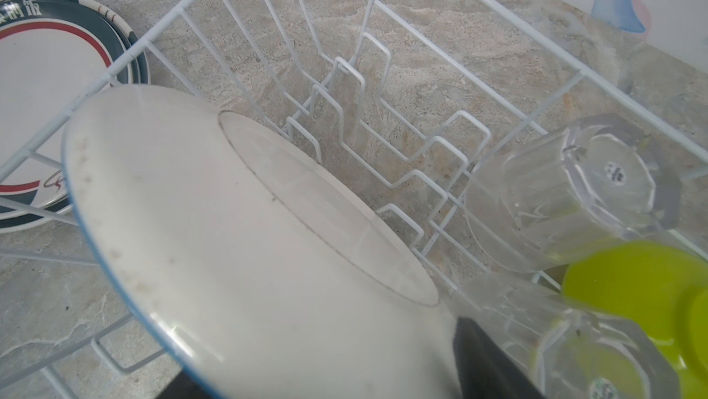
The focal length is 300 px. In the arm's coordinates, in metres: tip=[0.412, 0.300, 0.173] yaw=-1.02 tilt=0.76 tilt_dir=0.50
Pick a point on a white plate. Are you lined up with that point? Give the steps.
White plate: pixel (279, 315)
Going straight down, the gripper lands at: (345, 335)
Error right in the image ≈ -0.015 m
Error up in the image ≈ 0.012 m
Image right, in the arm's axes = (cos(yaw), sin(yaw)) = (cos(-1.02), sin(-1.02)) = (0.523, -0.852)
Image up, in the arm's axes = (-sin(yaw), cos(yaw)) = (0.852, 0.523)
Move = error right × image right + error up × image up = -0.015 × (0.523, -0.852) + 0.012 × (0.852, 0.523) = (0.002, 0.019) m
Goal = tip + move = (0.412, 0.300) + (0.002, 0.019) = (0.414, 0.319) m
Length of the move = √(0.002² + 0.019²) = 0.019 m
Lined up (within 0.02 m)? 0.019 < 0.02, so yes
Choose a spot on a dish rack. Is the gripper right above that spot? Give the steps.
Dish rack: pixel (343, 90)
Going straight down, the gripper lands at: (345, 335)
Error right in the image ≈ 0.006 m
Error up in the image ≈ 0.168 m
Image right, in the arm's axes = (cos(yaw), sin(yaw)) = (cos(-1.02), sin(-1.02)) = (0.523, -0.852)
Image up, in the arm's axes = (-sin(yaw), cos(yaw)) = (0.852, 0.523)
Move = error right × image right + error up × image up = 0.006 × (0.523, -0.852) + 0.168 × (0.852, 0.523) = (0.146, 0.083) m
Goal = tip + move = (0.412, 0.300) + (0.146, 0.083) = (0.558, 0.383) m
Length of the move = √(0.146² + 0.083²) = 0.168 m
Lined up (within 0.02 m)? 0.168 ≥ 0.02, so no
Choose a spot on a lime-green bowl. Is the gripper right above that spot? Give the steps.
Lime-green bowl: pixel (646, 282)
Going straight down, the gripper lands at: (345, 335)
Error right in the image ≈ 0.195 m
Error up in the image ≈ 0.008 m
Image right, in the arm's axes = (cos(yaw), sin(yaw)) = (cos(-1.02), sin(-1.02)) = (0.523, -0.852)
Image up, in the arm's axes = (-sin(yaw), cos(yaw)) = (0.852, 0.523)
Move = error right × image right + error up × image up = 0.195 × (0.523, -0.852) + 0.008 × (0.852, 0.523) = (0.109, -0.162) m
Goal = tip + move = (0.412, 0.300) + (0.109, -0.162) = (0.521, 0.138) m
Length of the move = √(0.109² + (-0.162)²) = 0.195 m
Lined up (within 0.02 m)? 0.195 ≥ 0.02, so no
